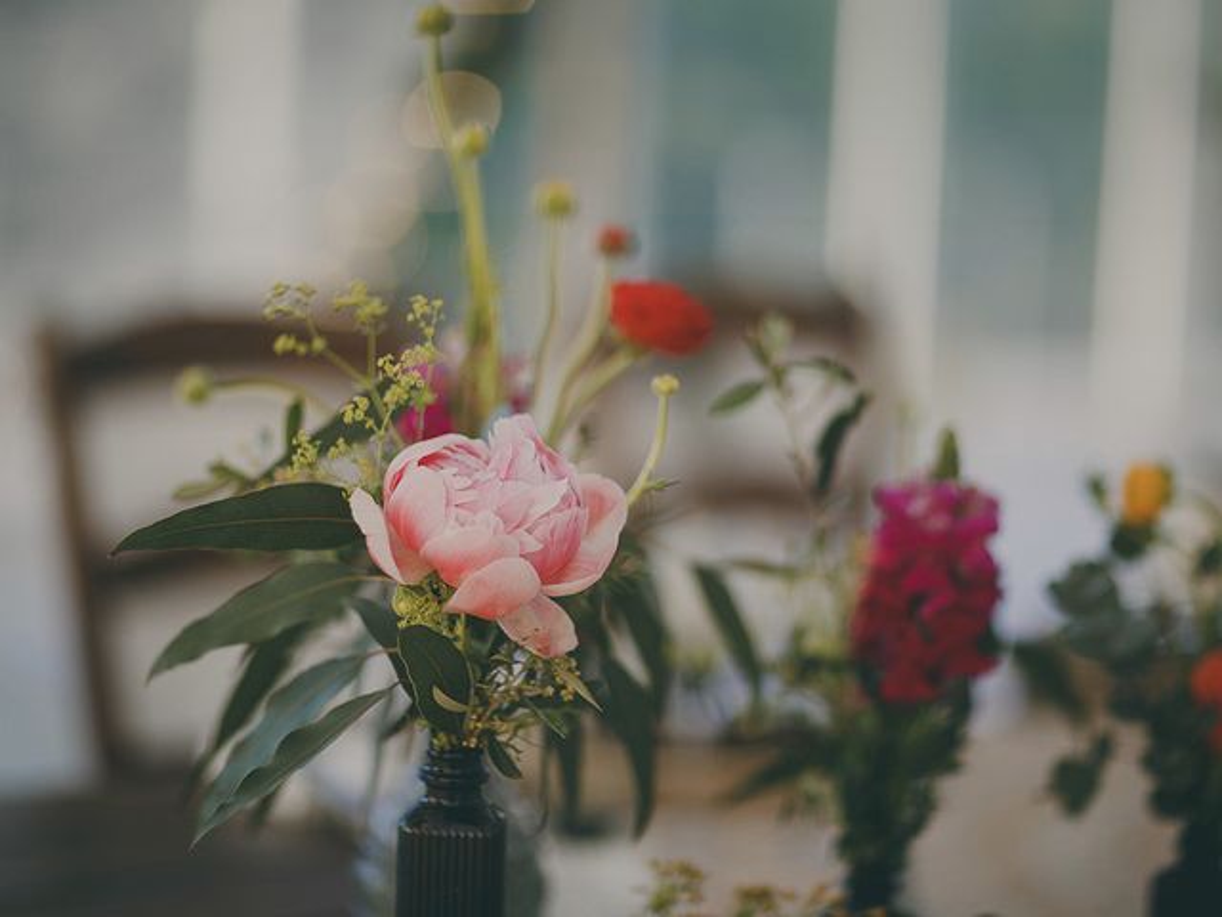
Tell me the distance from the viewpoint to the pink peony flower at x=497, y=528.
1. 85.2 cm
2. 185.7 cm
1
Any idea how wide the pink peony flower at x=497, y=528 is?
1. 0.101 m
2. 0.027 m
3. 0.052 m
1
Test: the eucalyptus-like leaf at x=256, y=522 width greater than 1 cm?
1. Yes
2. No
1
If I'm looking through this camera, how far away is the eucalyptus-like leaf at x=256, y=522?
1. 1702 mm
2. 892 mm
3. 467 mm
2
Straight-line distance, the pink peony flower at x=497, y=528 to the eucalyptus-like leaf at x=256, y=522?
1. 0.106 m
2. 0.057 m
1
